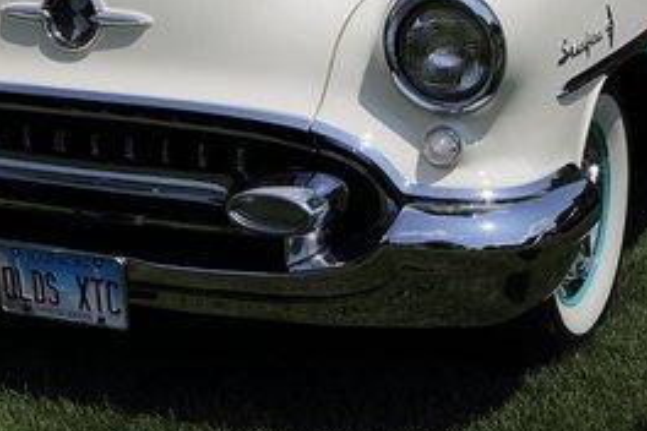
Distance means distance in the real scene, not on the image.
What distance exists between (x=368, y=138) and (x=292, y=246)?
252mm

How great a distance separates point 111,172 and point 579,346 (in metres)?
1.24

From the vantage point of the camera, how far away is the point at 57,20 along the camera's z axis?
112 inches

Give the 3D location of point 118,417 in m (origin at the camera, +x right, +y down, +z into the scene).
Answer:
(-0.44, 0.43, 3.02)

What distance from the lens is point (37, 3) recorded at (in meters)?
2.86

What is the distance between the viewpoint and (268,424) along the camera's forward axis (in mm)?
2989

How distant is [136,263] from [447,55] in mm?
738

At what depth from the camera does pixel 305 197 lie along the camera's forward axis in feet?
8.39

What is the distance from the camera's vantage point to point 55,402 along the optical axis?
308 cm

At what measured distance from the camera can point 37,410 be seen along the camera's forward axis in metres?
3.05

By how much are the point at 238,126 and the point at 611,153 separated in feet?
3.44

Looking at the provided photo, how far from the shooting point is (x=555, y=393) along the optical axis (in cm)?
308

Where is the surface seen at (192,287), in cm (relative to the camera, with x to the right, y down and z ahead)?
(-26, 14, 273)

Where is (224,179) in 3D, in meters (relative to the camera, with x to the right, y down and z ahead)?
(-0.19, -0.07, 2.69)

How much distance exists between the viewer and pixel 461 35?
259 centimetres

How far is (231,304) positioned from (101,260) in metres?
0.28

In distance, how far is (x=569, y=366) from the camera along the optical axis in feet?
10.6
